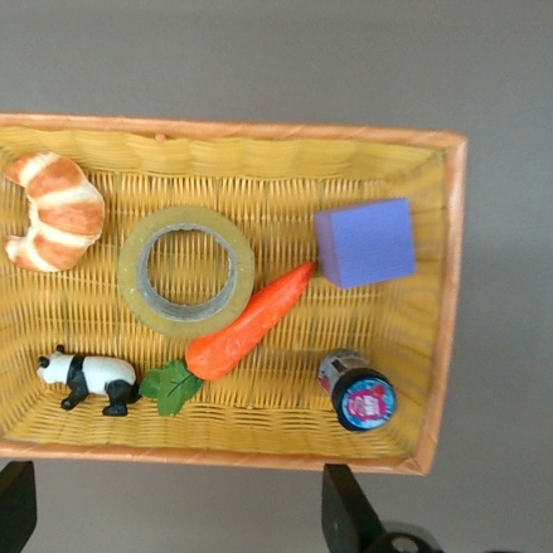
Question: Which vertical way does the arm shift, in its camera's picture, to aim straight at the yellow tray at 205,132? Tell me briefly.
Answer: Up, toward the yellow tray at 205,132.

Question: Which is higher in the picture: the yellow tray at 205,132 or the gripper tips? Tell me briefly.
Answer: In the picture, the yellow tray at 205,132 appears higher than the gripper tips.

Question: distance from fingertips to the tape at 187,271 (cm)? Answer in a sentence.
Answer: It measures 30.2 centimetres.

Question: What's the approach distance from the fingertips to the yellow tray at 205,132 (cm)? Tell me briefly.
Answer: About 22.4 centimetres along the axis.

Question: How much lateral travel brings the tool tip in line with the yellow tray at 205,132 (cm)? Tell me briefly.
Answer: 0.7 centimetres right.

